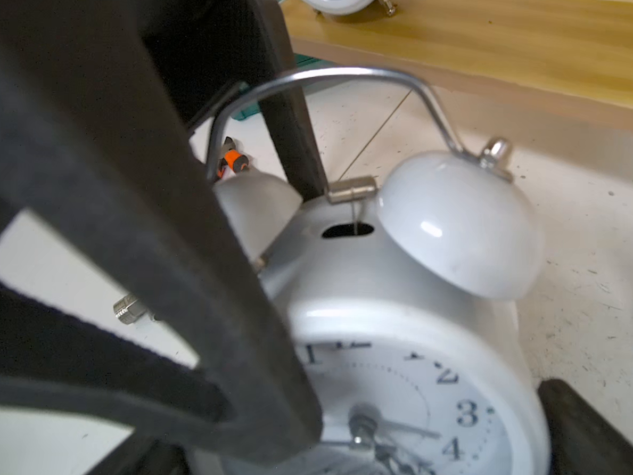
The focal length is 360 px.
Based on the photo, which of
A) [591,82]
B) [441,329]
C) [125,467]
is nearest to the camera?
[441,329]

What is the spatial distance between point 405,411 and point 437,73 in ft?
0.49

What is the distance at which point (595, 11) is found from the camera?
0.512 feet

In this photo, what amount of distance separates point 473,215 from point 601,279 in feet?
0.84

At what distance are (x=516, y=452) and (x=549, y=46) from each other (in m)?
0.17

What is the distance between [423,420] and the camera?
7.9cm

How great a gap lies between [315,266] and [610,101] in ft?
0.46

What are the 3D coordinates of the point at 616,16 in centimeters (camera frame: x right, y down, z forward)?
(14.9, -10.2, 15.0)

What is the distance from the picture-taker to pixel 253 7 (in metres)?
0.09

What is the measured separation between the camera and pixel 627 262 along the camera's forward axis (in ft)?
0.79

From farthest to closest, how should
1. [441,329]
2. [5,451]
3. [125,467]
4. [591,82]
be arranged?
[5,451] > [591,82] > [125,467] > [441,329]

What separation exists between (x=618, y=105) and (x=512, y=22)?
0.245 feet

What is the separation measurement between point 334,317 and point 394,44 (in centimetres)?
16.9

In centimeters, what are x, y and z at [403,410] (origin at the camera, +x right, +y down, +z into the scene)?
(1.9, 3.4, 7.8)

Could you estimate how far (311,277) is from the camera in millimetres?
73

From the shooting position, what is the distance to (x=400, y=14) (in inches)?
7.89

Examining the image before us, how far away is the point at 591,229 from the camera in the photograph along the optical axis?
10.31 inches

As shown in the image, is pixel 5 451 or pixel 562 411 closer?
pixel 562 411

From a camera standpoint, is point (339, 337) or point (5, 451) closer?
point (339, 337)

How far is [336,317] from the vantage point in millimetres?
66

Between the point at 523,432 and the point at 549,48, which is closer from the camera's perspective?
the point at 523,432

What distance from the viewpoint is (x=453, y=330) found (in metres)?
0.06

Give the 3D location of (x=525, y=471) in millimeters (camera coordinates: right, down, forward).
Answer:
(43, 45, 72)
